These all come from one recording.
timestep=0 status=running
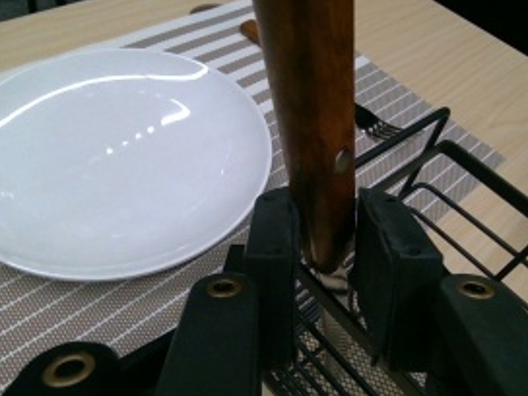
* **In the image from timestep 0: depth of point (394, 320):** 7.6 cm
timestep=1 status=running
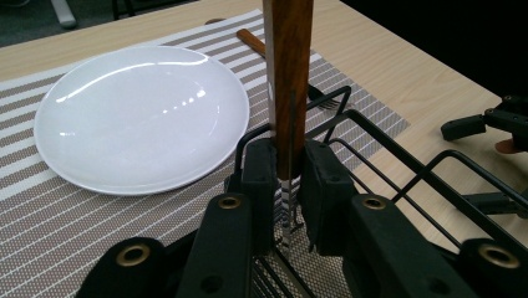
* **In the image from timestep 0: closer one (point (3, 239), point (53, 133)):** point (3, 239)
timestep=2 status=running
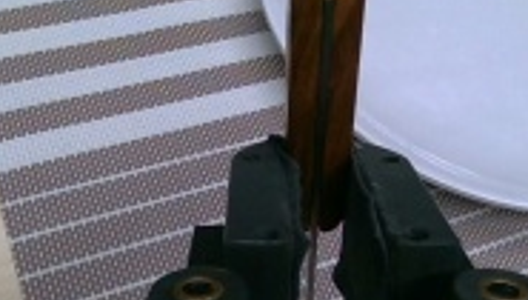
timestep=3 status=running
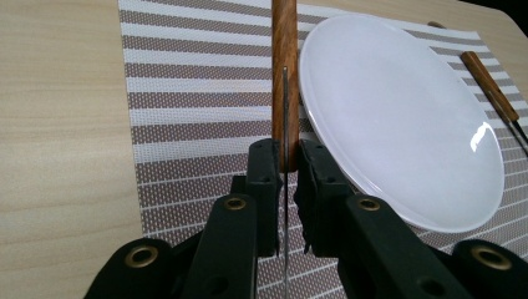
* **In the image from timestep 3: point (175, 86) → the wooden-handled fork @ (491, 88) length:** 34.6 cm
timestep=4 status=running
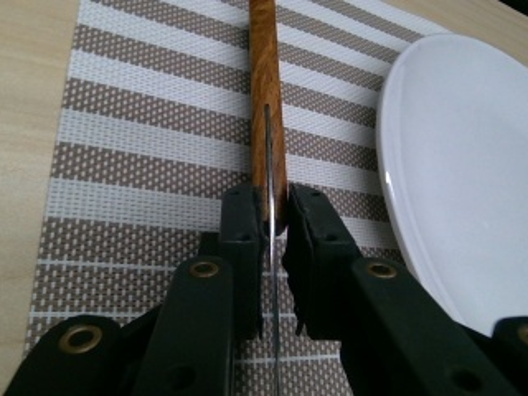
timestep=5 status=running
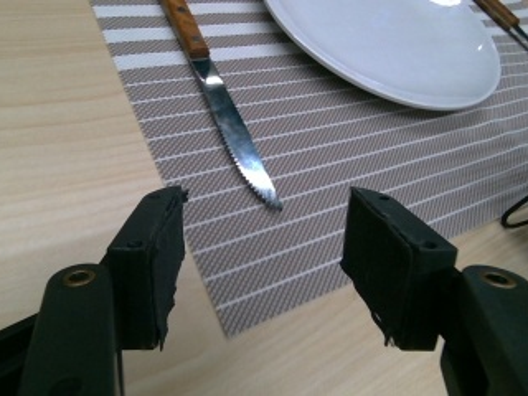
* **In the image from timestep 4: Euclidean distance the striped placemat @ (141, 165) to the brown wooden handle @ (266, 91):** 4.6 cm
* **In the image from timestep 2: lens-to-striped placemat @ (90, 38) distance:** 23.5 cm
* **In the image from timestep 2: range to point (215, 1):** 25.4 cm
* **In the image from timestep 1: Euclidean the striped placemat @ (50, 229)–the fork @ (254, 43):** 30.5 cm
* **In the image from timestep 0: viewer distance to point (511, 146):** 34.3 cm
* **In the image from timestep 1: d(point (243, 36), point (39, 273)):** 33.7 cm
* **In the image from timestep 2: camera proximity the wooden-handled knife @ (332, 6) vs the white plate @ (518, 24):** the wooden-handled knife
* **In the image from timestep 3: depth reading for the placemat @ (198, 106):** 17.1 cm
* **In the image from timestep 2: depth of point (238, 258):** 7.6 cm
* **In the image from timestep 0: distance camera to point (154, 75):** 33.4 cm
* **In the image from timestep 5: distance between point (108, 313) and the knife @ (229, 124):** 14.9 cm
